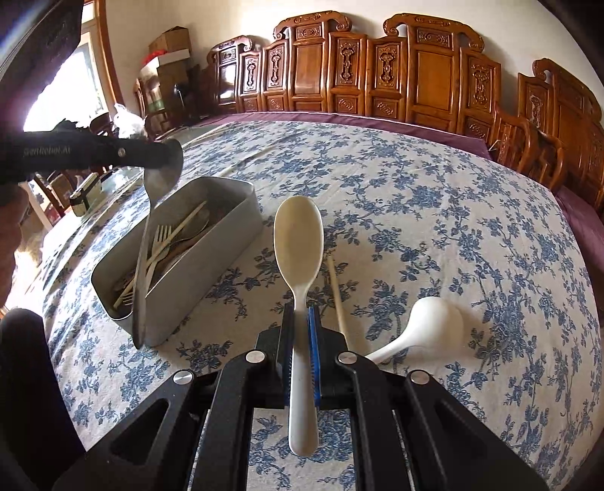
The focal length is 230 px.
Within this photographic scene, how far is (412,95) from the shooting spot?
0.838 m

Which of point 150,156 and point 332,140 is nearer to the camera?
point 150,156

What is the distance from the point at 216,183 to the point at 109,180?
2.250 ft

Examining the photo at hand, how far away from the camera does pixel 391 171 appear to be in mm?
351

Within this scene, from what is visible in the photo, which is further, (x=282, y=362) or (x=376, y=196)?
(x=376, y=196)

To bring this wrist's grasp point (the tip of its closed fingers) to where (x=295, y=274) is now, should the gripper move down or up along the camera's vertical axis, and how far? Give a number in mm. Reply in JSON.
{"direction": "up", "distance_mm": 25}

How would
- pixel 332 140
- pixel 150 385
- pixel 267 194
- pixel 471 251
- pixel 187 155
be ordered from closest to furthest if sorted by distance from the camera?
pixel 150 385, pixel 471 251, pixel 267 194, pixel 332 140, pixel 187 155

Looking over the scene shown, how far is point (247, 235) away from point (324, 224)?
0.091 metres

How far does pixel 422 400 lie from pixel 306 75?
4.850ft

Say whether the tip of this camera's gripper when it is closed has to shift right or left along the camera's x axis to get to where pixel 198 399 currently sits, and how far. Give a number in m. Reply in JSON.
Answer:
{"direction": "left", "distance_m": 0.035}

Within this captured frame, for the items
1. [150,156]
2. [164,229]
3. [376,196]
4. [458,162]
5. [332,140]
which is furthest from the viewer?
[332,140]

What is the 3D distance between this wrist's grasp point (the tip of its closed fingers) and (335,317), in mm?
69

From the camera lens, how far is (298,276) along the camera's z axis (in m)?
0.139

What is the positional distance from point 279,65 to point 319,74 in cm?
30.1

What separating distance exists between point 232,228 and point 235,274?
0.048m

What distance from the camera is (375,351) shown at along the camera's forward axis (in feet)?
0.525

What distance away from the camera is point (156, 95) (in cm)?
129.1

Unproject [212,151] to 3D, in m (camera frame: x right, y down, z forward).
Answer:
(-0.228, -0.268, 0.528)

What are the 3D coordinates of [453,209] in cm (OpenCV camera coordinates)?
(21.4, -6.4, 27.1)

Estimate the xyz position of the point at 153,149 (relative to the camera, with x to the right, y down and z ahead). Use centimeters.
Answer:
(-9.7, -7.0, 12.0)

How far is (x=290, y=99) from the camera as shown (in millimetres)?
1191

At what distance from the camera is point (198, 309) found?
0.684ft

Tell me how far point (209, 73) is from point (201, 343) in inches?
81.22

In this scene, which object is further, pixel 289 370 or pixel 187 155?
pixel 187 155

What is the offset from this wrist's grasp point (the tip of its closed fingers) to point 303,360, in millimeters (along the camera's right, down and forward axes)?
(0, 13, -28)

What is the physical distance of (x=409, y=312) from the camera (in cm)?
18.4

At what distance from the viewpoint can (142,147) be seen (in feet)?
0.364
